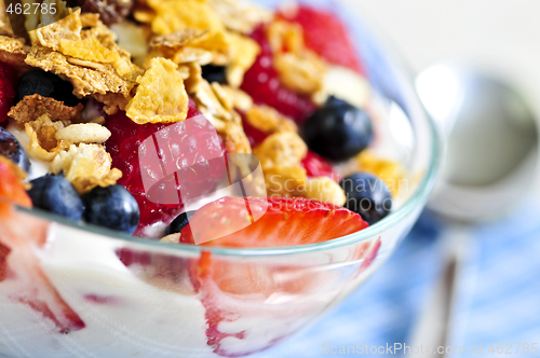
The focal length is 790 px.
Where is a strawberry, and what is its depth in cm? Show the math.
Location: (269, 223)
Endpoints: (183, 230), (366, 223)
Apparent span = sqrt((366 - 183)^2 + (230 - 223)^2) = 183 px
True span ≈ 3.4 cm
Distance from the camera = focal length * true span / apparent span = 790 * 3.4 / 183 = 14.7 cm
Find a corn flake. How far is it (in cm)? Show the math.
Location: (80, 73)
Endpoints: (27, 56), (130, 91)
Apparent span = sqrt((130 - 27)^2 + (91 - 56)^2) = 109 px
True span ≈ 2.1 cm
Distance from the camera = focal length * true span / apparent span = 790 * 2.1 / 109 = 15.2 cm
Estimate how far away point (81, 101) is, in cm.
15.8
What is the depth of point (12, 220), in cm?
12.9
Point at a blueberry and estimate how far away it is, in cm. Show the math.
Location: (338, 131)
Endpoints: (304, 132), (370, 128)
Apparent span = sqrt((370 - 304)^2 + (132 - 128)^2) = 66 px
True span ≈ 1.6 cm
Distance from the camera = focal length * true span / apparent span = 790 * 1.6 / 66 = 19.2 cm
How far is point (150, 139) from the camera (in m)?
0.154
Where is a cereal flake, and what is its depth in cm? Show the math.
Location: (85, 167)
Endpoints: (53, 160), (121, 175)
Apparent span = sqrt((121 - 53)^2 + (175 - 160)^2) = 70 px
True span ≈ 1.3 cm
Distance from the camera = focal length * true span / apparent span = 790 * 1.3 / 70 = 14.7 cm
